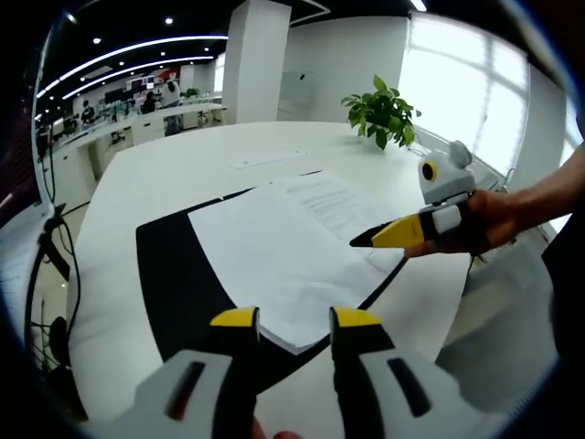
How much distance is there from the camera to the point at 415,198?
1.622 feet

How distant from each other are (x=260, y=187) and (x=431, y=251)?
33.5 centimetres

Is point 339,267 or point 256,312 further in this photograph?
point 339,267

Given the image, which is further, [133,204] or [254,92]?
[254,92]

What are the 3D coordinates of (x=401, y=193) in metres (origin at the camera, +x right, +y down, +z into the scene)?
(0.313, -0.075, 0.499)

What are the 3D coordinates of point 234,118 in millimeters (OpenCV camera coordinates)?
(-894, -1489, 2472)

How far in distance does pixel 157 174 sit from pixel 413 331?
0.655m

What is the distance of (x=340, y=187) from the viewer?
444 millimetres

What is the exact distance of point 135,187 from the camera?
373mm

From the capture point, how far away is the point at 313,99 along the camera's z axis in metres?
2.809

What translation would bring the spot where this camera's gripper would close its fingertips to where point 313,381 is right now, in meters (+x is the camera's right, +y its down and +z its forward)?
(0.016, 0.104, 0.025)

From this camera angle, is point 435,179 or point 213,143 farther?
point 213,143

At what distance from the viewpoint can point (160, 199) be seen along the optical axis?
0.341 meters

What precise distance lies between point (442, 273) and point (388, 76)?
2680mm

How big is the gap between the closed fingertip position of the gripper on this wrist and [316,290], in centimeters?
11.6

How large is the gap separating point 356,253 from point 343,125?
1.381 m

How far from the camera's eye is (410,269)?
27.3 cm

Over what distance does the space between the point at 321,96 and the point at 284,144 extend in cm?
265.0

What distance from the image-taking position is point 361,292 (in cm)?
22.4

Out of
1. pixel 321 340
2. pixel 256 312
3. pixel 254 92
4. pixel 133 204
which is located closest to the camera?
pixel 256 312

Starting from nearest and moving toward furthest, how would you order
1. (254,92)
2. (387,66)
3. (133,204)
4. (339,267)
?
(339,267) < (133,204) < (387,66) < (254,92)

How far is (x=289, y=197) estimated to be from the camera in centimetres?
38.0

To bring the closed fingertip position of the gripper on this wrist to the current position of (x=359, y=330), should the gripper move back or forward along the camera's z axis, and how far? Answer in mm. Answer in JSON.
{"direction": "back", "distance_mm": 40}

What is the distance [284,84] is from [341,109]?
1307mm

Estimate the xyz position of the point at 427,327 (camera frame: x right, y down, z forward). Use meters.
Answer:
(0.183, 0.150, 0.187)

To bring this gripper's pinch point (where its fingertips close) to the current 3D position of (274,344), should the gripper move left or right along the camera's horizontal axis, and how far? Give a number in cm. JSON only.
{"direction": "left", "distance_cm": 2.5}

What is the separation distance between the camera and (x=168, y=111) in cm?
188.5
